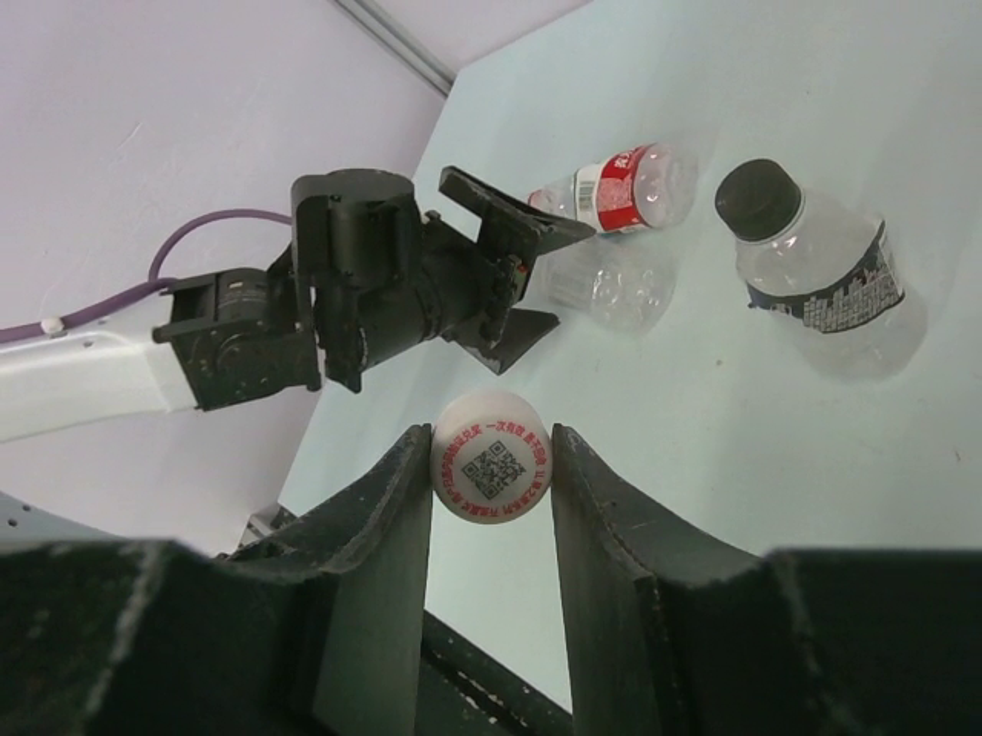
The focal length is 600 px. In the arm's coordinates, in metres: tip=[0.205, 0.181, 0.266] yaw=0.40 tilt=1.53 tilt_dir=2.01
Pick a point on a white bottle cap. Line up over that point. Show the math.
White bottle cap: at (493, 445)
Spot straight below the gripper: (492, 439)
Error right in the picture: about 0.009 m
Error up in the picture: about -0.008 m
Picture right, in the arm's axes = (cos(yaw), sin(yaw)) = (cos(0.40), sin(0.40)) = (0.921, 0.389)
Picture up, in the arm's axes = (-sin(yaw), cos(yaw)) = (-0.389, 0.921)
Move = error right * picture right + error up * picture up = 0.009 * (0.921, 0.389) + (-0.008) * (-0.389, 0.921) = (0.011, -0.004) m
New position = tip + move = (0.205, 0.181) + (0.011, -0.004) = (0.216, 0.177) m
Distance to move = sqrt(0.011^2 + (-0.004)^2) = 0.012 m
Already lined up (within 0.02 m)? 0.012 < 0.02, so yes
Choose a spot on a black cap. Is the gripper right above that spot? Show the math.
Black cap: at (758, 200)
Spot straight below the gripper: (492, 439)
Error right in the picture: about 0.057 m
Error up in the picture: about 0.125 m
Picture right, in the arm's axes = (cos(yaw), sin(yaw)) = (cos(0.40), sin(0.40)) = (0.921, 0.389)
Picture up, in the arm's axes = (-sin(yaw), cos(yaw)) = (-0.389, 0.921)
Move = error right * picture right + error up * picture up = 0.057 * (0.921, 0.389) + 0.125 * (-0.389, 0.921) = (0.004, 0.137) m
New position = tip + move = (0.205, 0.181) + (0.004, 0.137) = (0.209, 0.318) m
Distance to move = sqrt(0.004^2 + 0.137^2) = 0.137 m
Lined up (within 0.02 m)? 0.137 >= 0.02, so no
